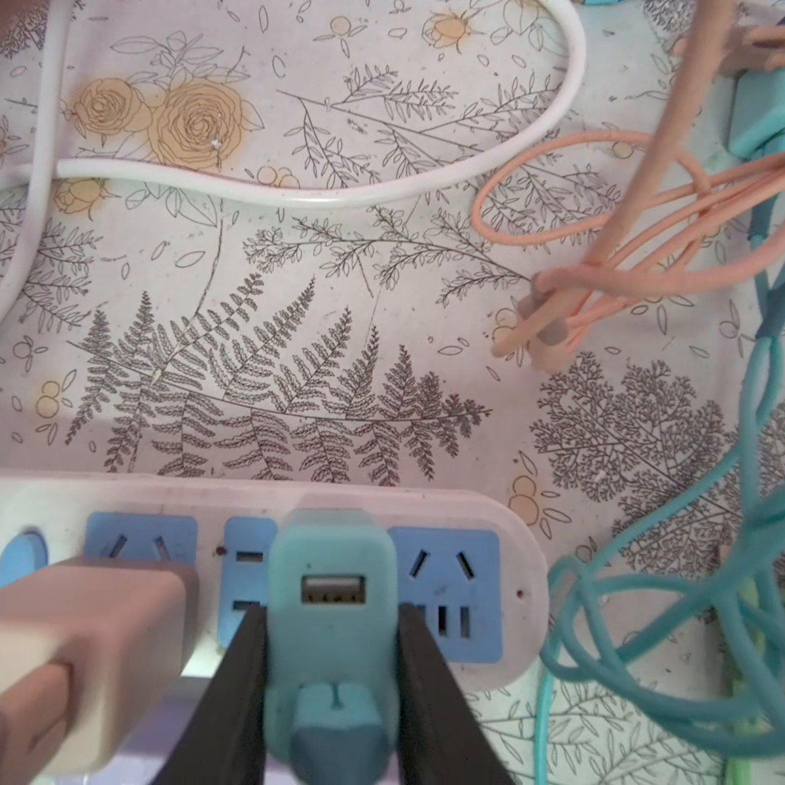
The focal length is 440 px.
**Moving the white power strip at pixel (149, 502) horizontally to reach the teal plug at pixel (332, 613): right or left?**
Right

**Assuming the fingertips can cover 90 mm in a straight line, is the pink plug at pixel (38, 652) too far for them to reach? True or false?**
False

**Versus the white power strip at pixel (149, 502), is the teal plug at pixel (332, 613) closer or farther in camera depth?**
Closer

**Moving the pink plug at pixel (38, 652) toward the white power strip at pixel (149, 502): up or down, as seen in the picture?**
Up

